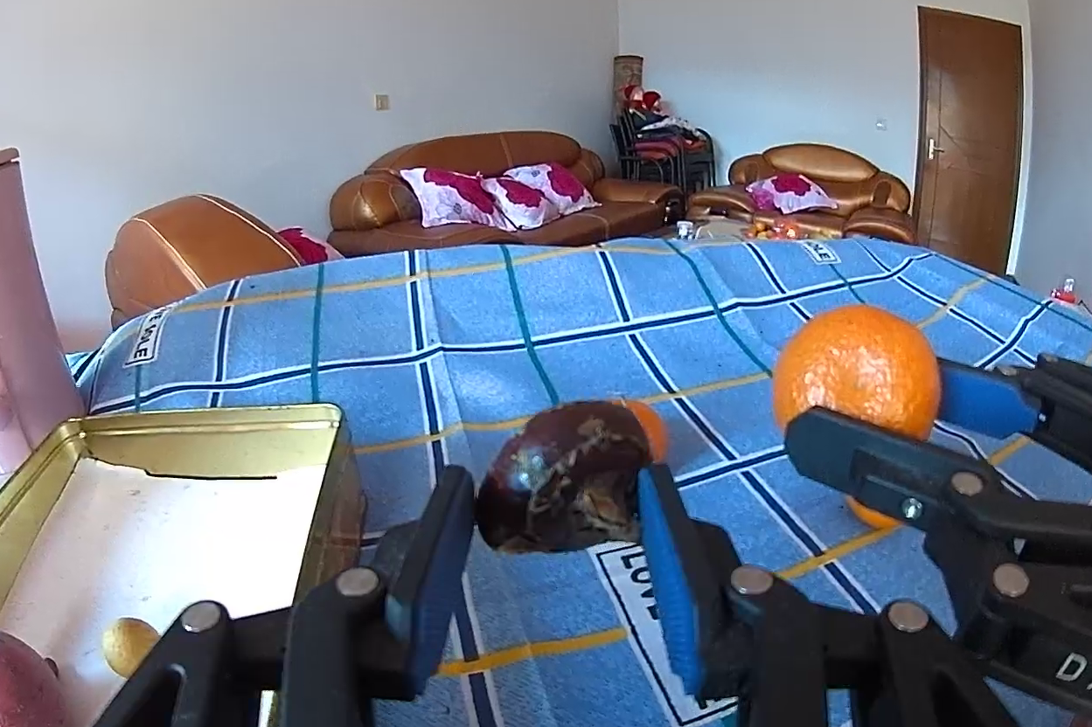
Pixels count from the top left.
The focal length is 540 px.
Prompt: Does the gold tin tray located at <252, 439> come before or after the image centre in a right-to-left scan?
Response: after

Prompt: After rotating the image 180 degrees, would the orange located at <858, 360> be shown higher than the dark brown fruit located at <562, 482>?
Response: no

Prompt: If the orange located at <858, 360> and the dark brown fruit located at <562, 482> traded places in a tray, with the dark brown fruit located at <562, 482> moving to where the orange located at <858, 360> is, which way in the image would the dark brown fruit located at <562, 482> move, left or right?
Response: right

Prompt: If I push the gold tin tray located at <252, 439> from its right side, will it move toward the centre or away from the centre of the photo?
Response: away from the centre

Prompt: Scanning the photo from top to bottom, do you reach the dark brown fruit located at <562, 482> after the orange located at <858, 360>?
Response: yes

Prompt: Would it be a mistake to describe the dark brown fruit located at <562, 482> as being to the right of the orange located at <858, 360> in this photo?
Response: yes

